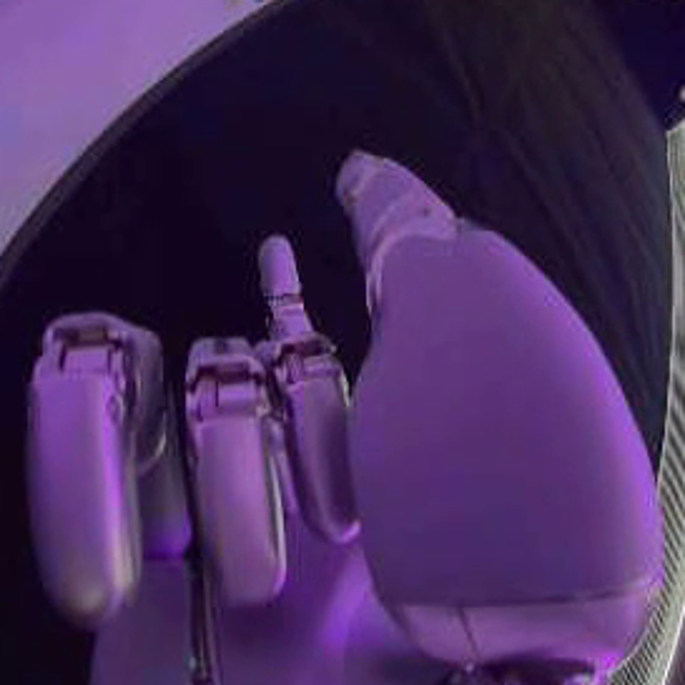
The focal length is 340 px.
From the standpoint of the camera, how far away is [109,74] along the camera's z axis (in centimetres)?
14.7

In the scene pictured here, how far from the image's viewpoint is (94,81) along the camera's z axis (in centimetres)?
14.1

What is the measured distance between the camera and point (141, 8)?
5.24 inches

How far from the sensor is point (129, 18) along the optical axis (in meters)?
0.13

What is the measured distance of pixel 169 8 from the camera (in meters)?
0.15

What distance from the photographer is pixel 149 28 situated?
0.15 m
